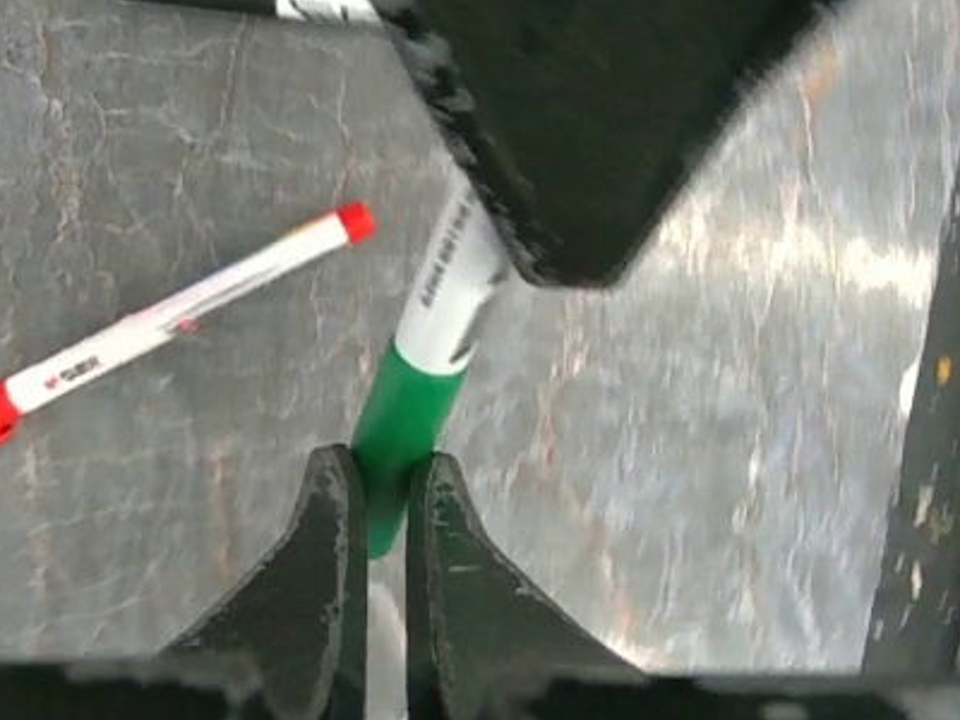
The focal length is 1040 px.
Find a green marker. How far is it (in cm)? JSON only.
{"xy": [464, 267], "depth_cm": 11.9}
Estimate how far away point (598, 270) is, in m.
0.11
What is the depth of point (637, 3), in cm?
8.6
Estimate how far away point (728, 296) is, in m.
0.27
